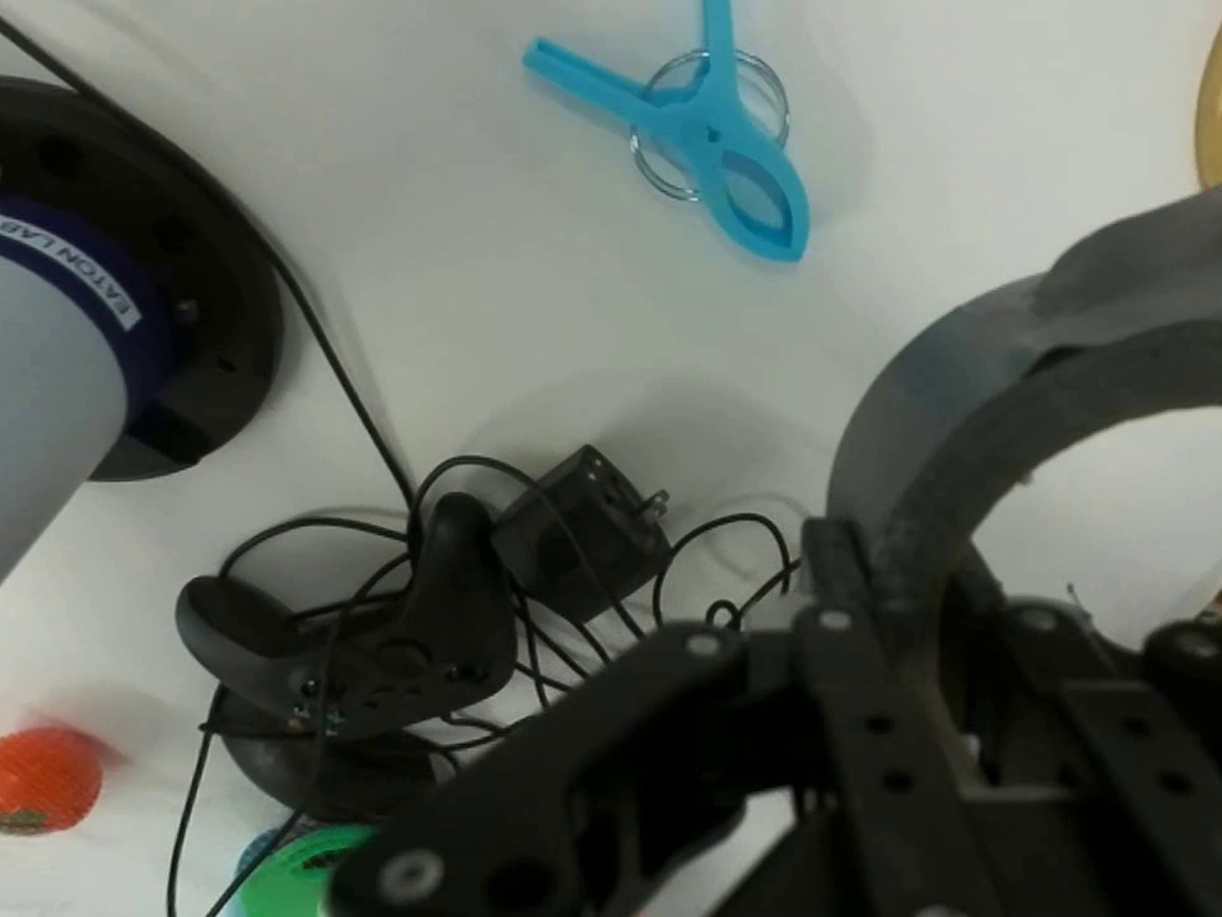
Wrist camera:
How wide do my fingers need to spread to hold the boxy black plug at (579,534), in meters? roughly 0.067m
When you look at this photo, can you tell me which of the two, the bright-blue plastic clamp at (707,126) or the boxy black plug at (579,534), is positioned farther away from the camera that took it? the boxy black plug
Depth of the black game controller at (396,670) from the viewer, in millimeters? roughly 423mm
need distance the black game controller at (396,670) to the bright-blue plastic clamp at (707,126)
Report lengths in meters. roughly 0.272m
